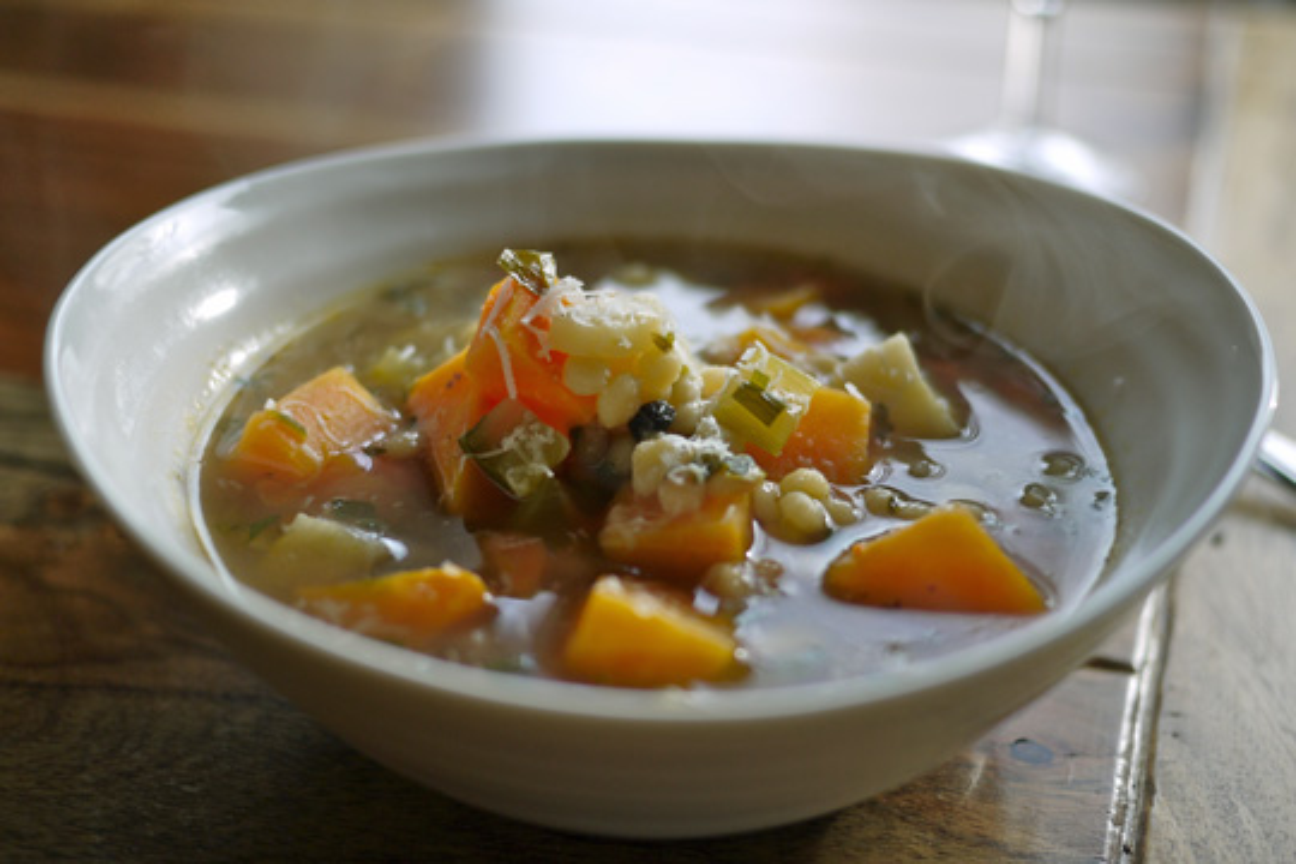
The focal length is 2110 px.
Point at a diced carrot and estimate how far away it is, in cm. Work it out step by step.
Location: (934, 570)
Edge pixels: (831, 565), (1038, 589)
Size in pixels = sqrt((1038 - 831)^2 + (589 - 565)^2) = 208 px
Real size ≈ 3.1 cm
Depth = focal length * real size / size in pixels = 2110 * 3.1 / 208 = 31.4 cm
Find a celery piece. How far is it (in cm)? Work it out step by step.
Location: (764, 399)
Edge pixels: (745, 442), (783, 361)
Size in pixels = sqrt((783 - 745)^2 + (442 - 361)^2) = 89 px
Real size ≈ 1.4 cm
Depth = focal length * real size / size in pixels = 2110 * 1.4 / 89 = 33.2 cm
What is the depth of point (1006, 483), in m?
0.35
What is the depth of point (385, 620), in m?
0.31
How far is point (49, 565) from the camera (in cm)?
35.9
